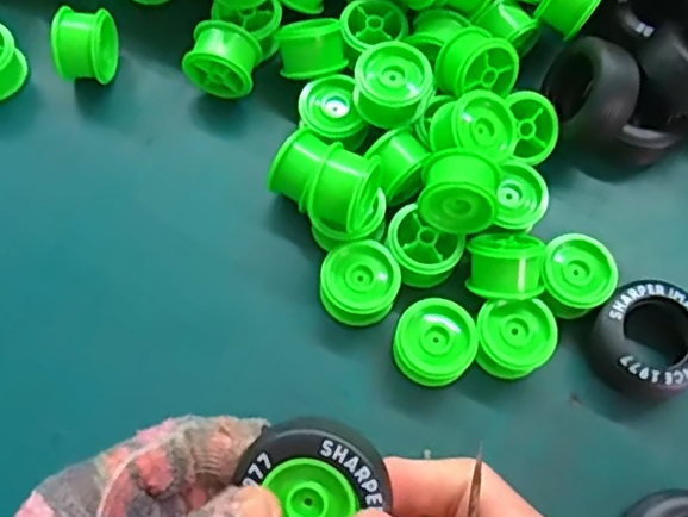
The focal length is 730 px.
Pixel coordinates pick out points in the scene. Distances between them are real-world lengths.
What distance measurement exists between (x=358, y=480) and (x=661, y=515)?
0.14 m

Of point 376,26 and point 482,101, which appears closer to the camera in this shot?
point 482,101

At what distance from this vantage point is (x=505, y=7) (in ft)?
1.16

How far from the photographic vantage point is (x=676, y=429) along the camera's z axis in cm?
31.6

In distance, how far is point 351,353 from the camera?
323 millimetres

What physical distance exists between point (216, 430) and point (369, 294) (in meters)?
0.09

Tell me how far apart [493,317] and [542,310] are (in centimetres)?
2.1

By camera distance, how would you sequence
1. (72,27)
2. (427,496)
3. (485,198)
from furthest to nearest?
(72,27), (485,198), (427,496)

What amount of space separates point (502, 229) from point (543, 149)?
0.04 meters

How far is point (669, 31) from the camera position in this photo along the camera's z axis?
335 mm

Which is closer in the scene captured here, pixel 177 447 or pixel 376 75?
pixel 177 447

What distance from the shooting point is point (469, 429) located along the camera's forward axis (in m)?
0.31

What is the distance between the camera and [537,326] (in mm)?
309

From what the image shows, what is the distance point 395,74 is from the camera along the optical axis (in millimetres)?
324

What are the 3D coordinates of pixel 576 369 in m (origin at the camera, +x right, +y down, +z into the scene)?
(0.103, 0.049, 0.323)

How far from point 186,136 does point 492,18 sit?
0.16 m

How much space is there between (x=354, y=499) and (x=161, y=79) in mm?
241

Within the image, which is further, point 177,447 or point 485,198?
point 485,198

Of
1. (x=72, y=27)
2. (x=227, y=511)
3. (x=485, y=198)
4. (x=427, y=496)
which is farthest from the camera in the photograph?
(x=72, y=27)

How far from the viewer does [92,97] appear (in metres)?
0.36

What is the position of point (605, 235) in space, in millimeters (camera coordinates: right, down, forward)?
(125, -11, 346)

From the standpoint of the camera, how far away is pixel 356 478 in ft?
0.73

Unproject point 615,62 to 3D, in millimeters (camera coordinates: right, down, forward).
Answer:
(122, -88, 325)
